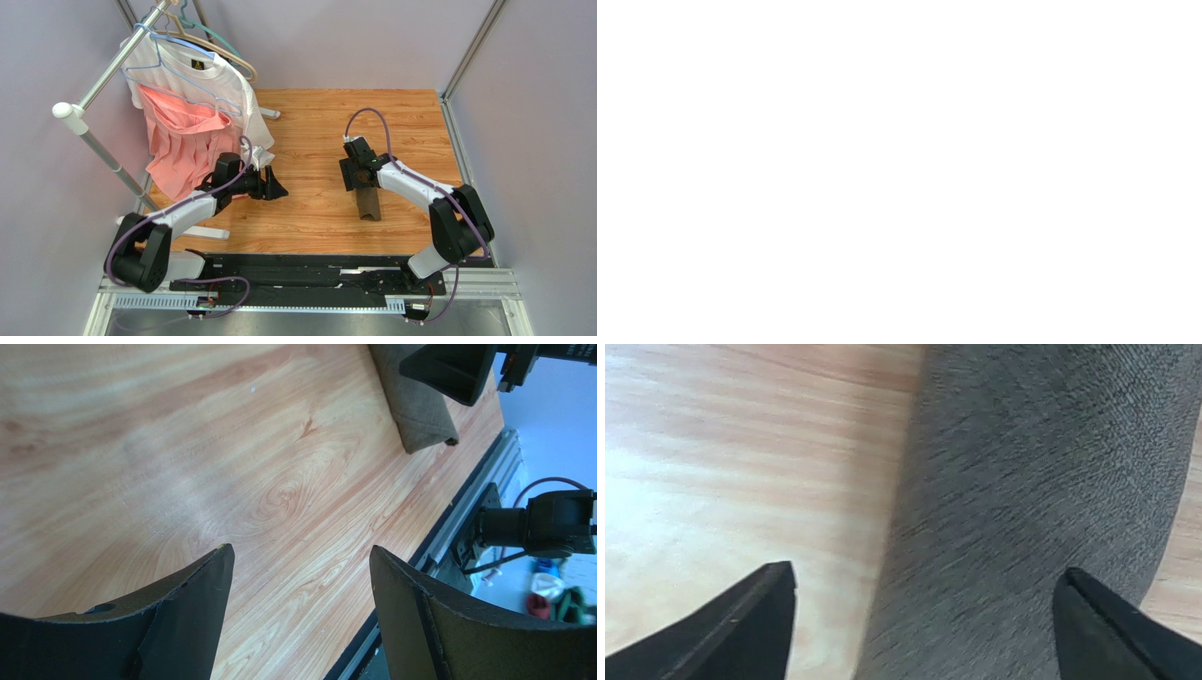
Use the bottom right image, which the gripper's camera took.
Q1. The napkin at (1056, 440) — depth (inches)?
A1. 6.8 inches

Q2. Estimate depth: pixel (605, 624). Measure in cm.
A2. 20.0 centimetres

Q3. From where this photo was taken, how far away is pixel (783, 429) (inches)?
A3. 7.2 inches

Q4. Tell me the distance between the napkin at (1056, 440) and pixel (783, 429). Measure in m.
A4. 0.072 metres

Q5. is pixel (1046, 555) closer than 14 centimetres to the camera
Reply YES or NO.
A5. NO

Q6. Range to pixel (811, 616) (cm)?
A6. 20.4 centimetres

